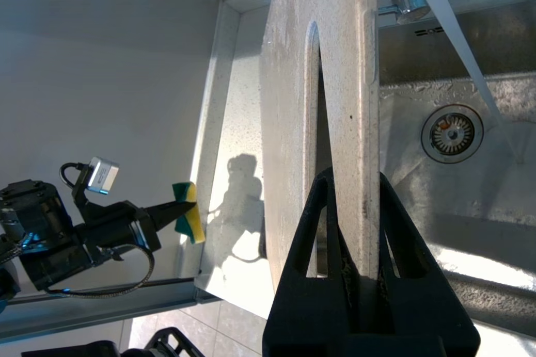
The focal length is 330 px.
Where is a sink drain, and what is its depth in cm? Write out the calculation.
Location: (452, 130)
Endpoints: (421, 134), (482, 134)
Apparent size = 482 - 421 = 61 px
True size ≈ 11.1 cm
Distance from the camera = focal length * true size / apparent size = 330 * 11.1 / 61 = 60.0 cm
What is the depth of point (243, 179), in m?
0.658
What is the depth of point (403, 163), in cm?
68.7
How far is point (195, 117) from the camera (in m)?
0.687
